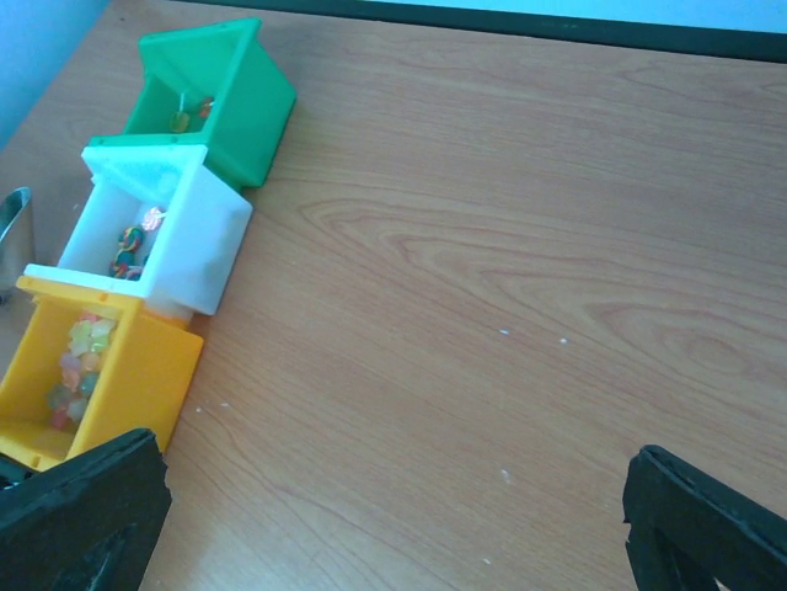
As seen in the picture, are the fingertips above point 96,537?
Yes

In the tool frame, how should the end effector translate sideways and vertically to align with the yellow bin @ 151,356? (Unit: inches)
Left 6.9 in and down 4.5 in

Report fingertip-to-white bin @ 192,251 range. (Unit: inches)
12.2 in

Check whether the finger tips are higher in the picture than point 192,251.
No

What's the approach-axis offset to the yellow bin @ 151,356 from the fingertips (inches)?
8.3 in

